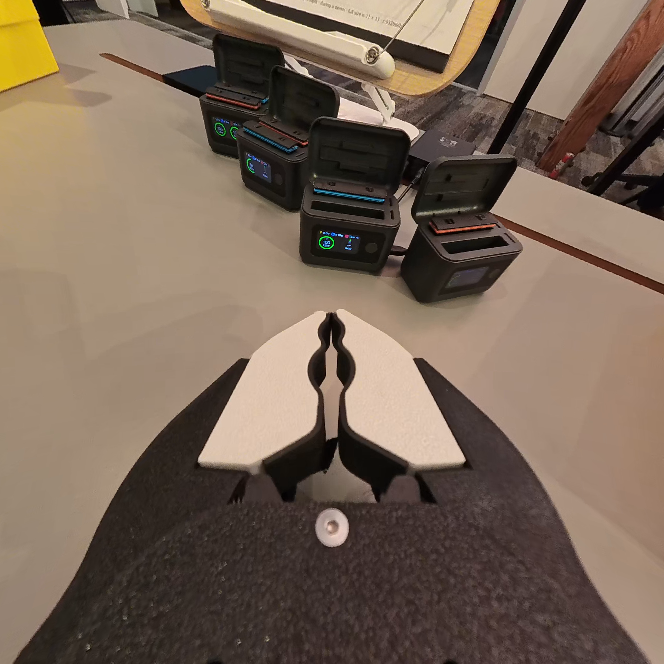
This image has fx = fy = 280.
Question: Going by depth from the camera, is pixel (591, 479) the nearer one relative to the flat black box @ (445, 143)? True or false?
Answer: True

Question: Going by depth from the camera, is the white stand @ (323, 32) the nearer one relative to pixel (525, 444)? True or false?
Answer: False

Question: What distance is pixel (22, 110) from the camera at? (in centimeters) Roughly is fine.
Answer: Approximately 32 centimeters

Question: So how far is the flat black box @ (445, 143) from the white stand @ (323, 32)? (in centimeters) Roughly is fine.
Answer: Approximately 19 centimeters

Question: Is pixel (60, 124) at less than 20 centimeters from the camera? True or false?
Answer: False

